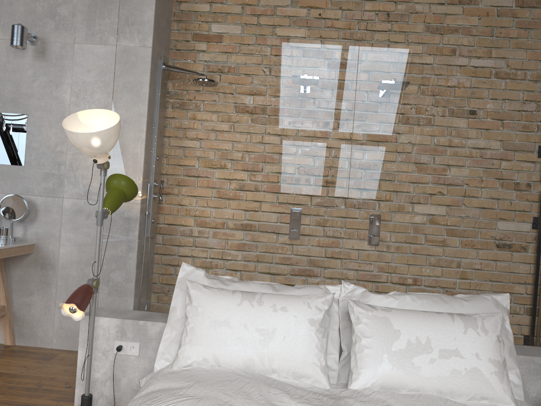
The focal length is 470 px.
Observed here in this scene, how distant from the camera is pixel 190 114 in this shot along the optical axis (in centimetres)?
272

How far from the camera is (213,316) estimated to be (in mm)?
2126

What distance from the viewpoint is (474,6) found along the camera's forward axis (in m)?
2.62

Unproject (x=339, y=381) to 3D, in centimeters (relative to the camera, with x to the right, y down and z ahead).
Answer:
(33, 84, 221)

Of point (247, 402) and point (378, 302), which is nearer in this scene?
point (247, 402)

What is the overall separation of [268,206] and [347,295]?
666mm

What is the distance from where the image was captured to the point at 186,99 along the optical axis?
2.72 metres

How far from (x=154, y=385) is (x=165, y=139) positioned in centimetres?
137

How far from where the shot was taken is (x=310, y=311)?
7.04ft

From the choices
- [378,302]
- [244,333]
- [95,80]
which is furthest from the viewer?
[95,80]

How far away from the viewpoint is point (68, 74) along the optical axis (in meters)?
3.42

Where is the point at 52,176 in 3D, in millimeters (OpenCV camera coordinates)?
(-1592, -195, 3422)

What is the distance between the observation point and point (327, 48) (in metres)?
2.67

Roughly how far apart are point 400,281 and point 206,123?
56.2 inches

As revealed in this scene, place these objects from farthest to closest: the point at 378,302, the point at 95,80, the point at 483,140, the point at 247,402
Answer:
1. the point at 95,80
2. the point at 483,140
3. the point at 378,302
4. the point at 247,402

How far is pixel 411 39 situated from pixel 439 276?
4.41 feet

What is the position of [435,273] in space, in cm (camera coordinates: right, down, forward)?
(92, 40, 263)

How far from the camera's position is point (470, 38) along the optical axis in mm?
2623

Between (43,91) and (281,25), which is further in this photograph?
(43,91)

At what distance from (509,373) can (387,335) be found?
66 cm

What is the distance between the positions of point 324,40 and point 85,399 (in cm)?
231

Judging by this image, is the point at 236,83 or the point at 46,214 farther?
the point at 46,214

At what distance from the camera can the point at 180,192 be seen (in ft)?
8.93
